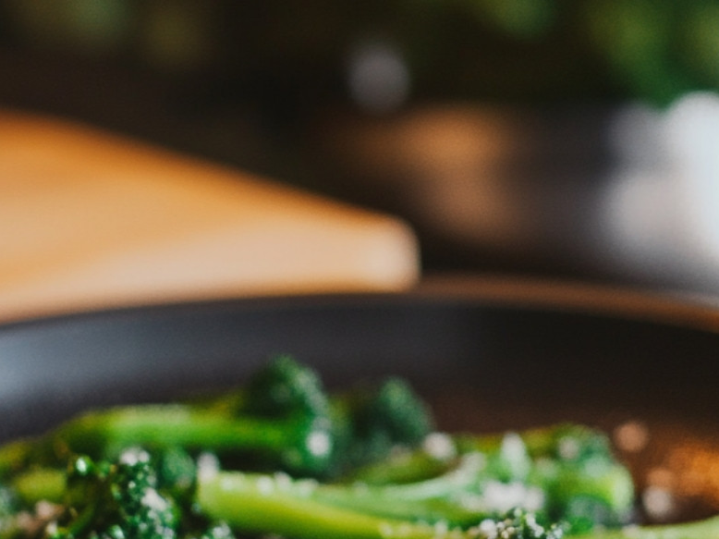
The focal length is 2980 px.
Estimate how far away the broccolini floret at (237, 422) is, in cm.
81.4
